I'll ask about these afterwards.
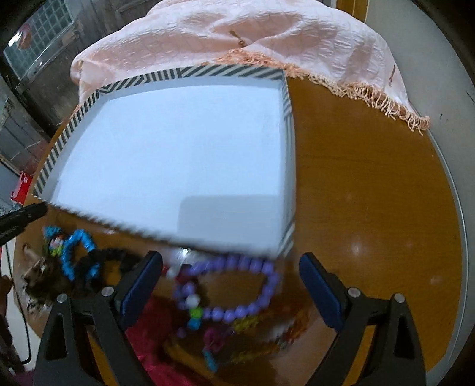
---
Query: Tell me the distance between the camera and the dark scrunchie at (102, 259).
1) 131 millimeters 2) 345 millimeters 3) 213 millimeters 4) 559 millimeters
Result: 1)
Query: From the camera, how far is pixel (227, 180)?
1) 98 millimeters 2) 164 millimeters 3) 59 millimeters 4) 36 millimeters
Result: 2)
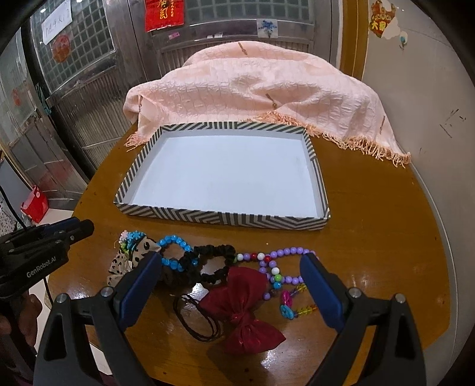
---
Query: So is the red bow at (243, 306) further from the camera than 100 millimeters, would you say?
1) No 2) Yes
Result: 2)
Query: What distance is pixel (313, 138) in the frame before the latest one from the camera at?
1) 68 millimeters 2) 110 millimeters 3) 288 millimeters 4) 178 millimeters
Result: 4)
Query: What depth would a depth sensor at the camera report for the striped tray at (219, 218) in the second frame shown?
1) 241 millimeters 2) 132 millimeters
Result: 1)
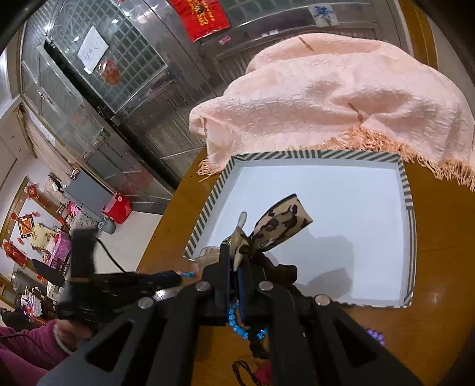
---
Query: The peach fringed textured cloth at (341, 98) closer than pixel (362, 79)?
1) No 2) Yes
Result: 1)
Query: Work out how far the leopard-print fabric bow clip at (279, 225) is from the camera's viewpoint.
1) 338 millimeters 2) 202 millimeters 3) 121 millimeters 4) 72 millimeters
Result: 3)
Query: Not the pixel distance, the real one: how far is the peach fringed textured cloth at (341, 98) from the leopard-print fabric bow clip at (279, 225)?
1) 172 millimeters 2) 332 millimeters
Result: 2)
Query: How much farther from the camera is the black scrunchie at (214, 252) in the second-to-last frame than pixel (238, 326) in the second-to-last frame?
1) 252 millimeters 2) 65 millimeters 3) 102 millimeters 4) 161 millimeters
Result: 2)
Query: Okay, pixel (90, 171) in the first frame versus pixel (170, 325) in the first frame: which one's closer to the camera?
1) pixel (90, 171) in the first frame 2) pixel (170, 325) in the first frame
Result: 2)
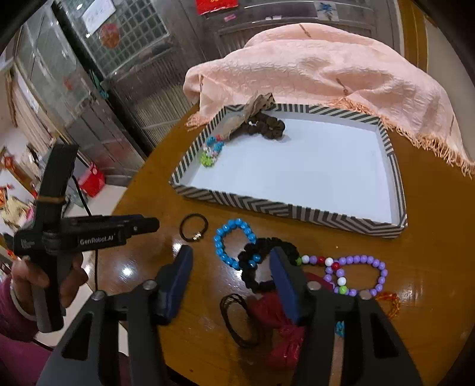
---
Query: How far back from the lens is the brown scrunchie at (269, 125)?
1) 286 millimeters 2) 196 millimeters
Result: 1)
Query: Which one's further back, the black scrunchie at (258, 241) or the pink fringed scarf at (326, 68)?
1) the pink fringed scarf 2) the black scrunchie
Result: 1)
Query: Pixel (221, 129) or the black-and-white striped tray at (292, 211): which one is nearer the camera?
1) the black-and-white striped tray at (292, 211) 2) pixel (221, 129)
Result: 1)
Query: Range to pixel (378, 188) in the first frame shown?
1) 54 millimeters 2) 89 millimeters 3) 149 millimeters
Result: 3)
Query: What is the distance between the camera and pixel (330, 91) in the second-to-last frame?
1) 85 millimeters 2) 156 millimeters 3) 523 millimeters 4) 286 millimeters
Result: 4)
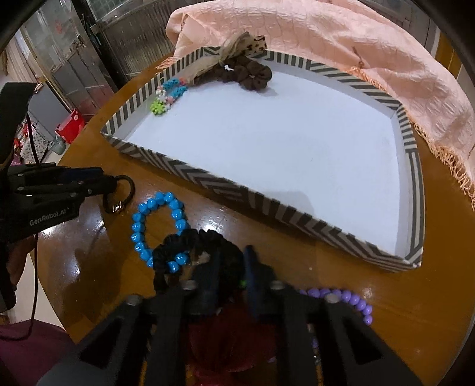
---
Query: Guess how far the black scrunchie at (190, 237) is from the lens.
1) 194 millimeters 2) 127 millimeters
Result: 2)
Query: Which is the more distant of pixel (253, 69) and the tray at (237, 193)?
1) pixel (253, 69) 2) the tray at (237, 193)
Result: 1)
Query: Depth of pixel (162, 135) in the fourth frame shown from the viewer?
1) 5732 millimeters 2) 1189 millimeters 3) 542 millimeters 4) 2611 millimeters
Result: 2)
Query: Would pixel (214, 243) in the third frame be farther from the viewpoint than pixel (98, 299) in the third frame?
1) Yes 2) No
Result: 1)
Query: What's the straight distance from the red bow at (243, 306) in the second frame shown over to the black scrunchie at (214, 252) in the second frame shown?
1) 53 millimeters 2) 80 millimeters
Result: 2)
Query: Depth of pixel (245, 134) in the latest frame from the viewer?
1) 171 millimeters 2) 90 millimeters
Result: 1)
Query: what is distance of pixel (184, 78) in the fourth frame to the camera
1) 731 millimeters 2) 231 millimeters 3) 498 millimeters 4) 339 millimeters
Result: 1)
